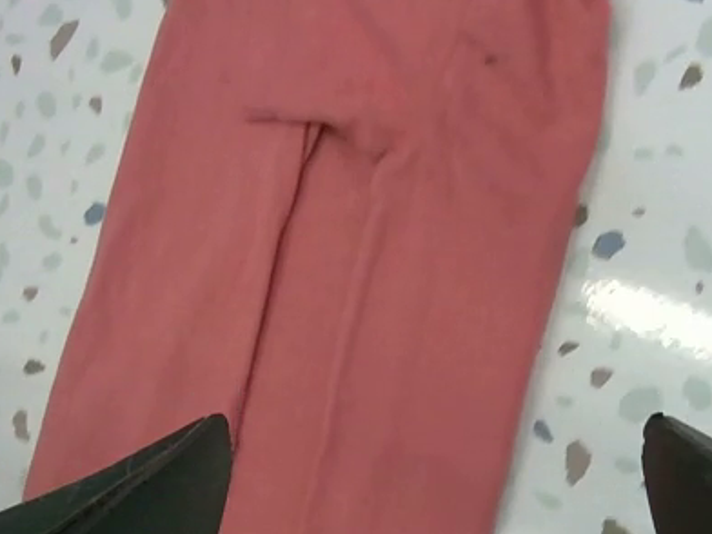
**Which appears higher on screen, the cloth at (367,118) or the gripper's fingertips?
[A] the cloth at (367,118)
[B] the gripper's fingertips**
[A] the cloth at (367,118)

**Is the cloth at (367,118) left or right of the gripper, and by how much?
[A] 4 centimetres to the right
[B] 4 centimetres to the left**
[B] 4 centimetres to the left

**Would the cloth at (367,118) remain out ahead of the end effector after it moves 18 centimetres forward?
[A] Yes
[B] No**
[A] Yes

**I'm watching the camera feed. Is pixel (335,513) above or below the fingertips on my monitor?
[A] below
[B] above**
[A] below

